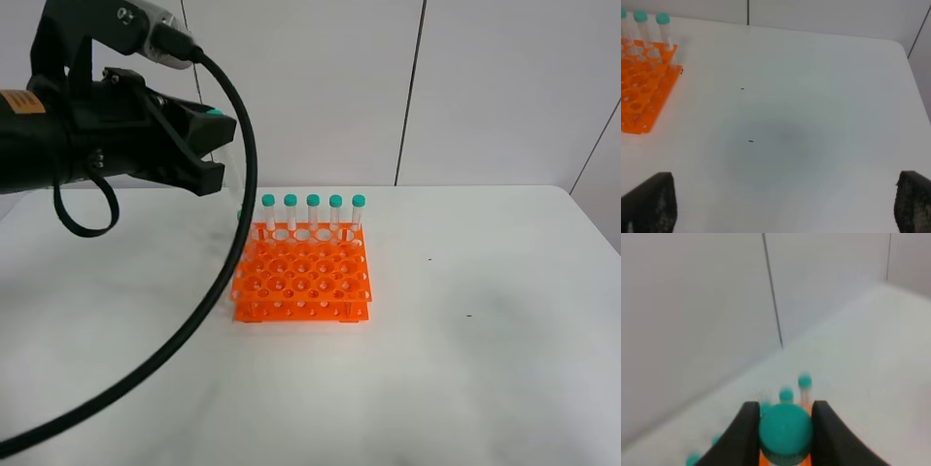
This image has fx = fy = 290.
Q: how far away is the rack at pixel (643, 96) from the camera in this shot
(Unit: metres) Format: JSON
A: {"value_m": 0.447}
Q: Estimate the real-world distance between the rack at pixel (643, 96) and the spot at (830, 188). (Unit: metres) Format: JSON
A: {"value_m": 0.311}
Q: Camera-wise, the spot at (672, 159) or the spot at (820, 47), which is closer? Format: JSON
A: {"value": "spot at (672, 159)"}
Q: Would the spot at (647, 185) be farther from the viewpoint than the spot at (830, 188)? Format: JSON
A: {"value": false}
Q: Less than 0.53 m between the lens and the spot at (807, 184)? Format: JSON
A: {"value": true}
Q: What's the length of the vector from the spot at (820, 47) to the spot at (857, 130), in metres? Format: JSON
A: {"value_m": 0.240}
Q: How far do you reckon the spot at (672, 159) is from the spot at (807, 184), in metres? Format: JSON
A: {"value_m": 0.205}
